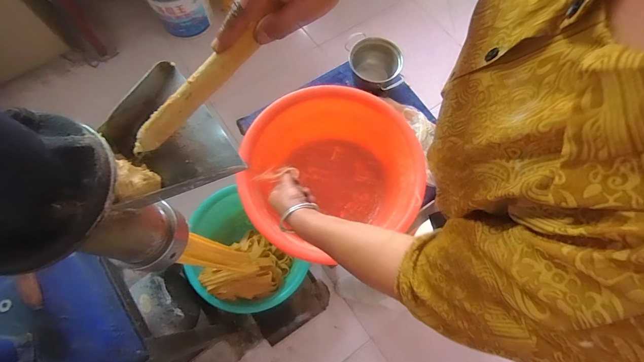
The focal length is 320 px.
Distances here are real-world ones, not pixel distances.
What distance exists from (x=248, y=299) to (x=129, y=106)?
842mm

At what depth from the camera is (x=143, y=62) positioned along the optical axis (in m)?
1.778

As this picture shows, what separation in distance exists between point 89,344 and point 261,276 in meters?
0.530

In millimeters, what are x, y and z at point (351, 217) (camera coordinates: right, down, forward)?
(79, 98, 874)

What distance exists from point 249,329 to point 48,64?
148.3 centimetres

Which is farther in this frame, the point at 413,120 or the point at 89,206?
the point at 413,120

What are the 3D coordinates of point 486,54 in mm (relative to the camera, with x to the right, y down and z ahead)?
(142, -109, 278)

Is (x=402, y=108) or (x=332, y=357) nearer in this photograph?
(x=402, y=108)

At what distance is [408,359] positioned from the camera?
1.150 m

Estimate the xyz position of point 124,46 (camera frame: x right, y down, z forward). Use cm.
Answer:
(-102.0, -69.2, 166.3)

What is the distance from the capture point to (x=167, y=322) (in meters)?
0.904

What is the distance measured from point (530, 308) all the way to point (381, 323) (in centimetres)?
105.8

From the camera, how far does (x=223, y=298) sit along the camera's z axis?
102.0 centimetres

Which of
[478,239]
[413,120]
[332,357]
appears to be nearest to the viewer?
[478,239]

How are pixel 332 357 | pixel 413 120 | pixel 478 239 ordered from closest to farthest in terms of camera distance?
1. pixel 478 239
2. pixel 413 120
3. pixel 332 357

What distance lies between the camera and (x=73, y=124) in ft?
0.967

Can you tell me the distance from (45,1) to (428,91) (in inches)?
66.18

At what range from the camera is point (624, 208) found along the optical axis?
0.538ft

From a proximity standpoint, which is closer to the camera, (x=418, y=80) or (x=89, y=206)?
(x=89, y=206)

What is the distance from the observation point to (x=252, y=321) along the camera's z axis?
1.150m

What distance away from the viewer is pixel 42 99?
5.077 ft

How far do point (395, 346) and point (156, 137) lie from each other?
3.742 feet

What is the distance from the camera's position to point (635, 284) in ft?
0.513
